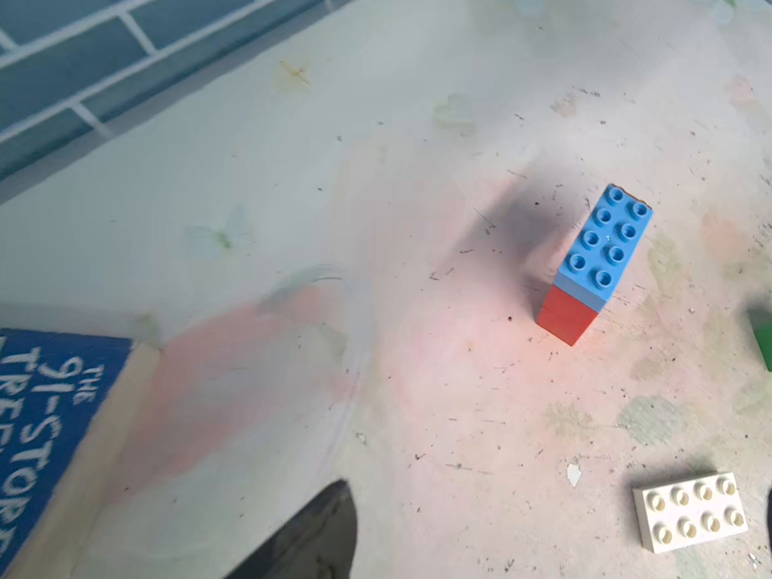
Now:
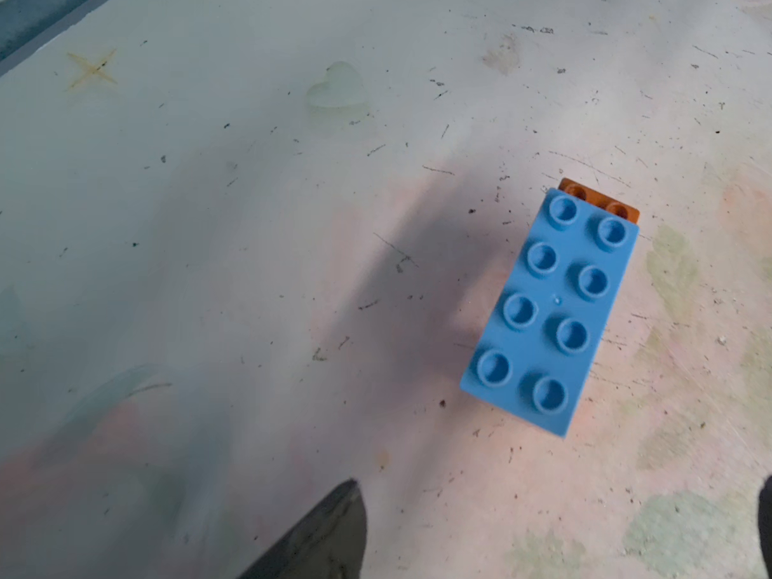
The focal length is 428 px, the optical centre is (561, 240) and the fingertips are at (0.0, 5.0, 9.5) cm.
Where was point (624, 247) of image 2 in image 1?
[644, 219]
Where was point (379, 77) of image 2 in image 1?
[481, 108]
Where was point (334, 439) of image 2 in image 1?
[440, 328]
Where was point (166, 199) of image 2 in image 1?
[340, 164]
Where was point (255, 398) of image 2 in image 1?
[392, 295]
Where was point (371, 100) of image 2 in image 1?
[476, 122]
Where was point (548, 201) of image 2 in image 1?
[606, 190]
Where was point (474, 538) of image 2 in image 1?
[524, 400]
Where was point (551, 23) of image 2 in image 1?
[598, 90]
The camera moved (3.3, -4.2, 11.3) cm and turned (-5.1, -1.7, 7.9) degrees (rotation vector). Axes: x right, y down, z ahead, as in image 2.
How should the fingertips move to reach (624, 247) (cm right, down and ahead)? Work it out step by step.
Same point in image 1: (644, 219)
Lens distortion: small
Corrected for the turn = (644, 219) rotated by (5.1, 1.7, -7.9) degrees = (652, 168)
Disparity in y = 168 − 247 = -79 px
Pixels from centre = 168 − 240 = -72 px
Depth = (focal length × move down − pixels from centre × move ahead) ÷ disparity = (428 × (-4.2) − (-72) × 11.3) ÷ (-79) = (-1797.6 − (-813.6)) ÷ (-79) = -984 ÷ (-79) = 12.5 cm
Right of the camera = (x − centre x) × depth ÷ focal length = (624 − 561) × 12.5 ÷ 428 = 1.8 cm
Down from the camera = (y − centre y) × depth ÷ focal length = (247 − 240) × 12.5 ÷ 428 = 0.2 cm
Offset = (right, down, depth) − fingertips = (1.8, 0.2, 12.5) − (0.0, 5.0, 9.5) = (1.8, -4.8, 3.0) cm
Between the fingers? no
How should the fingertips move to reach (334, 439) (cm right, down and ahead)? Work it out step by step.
Same point in image 1: (440, 328)
Lens distortion: small
Corrected for the turn = (440, 328) rotated by (5.1, 1.7, -7.9) degrees = (466, 303)
Disparity in y = 303 − 439 = -136 px
Pixels from centre = 303 − 240 = 63 px
Depth = (focal length × move down − pixels from centre × move ahead) ÷ disparity = (428 × (-4.2) − 63 × 11.3) ÷ (-136) = (-1797.6 − 711.9) ÷ (-136) = -2509.5 ÷ (-136) = 18.5 cm
Right of the camera ≈ -9.8 cm
Down from the camera ≈ 8.0 cm
Offset = (right, down, depth) − fingertips = (-9.8, 8.0, 18.5) − (0.0, 5.0, 9.5) = (-9.8, 3.0, 9.0) cm
Between the fingers? no
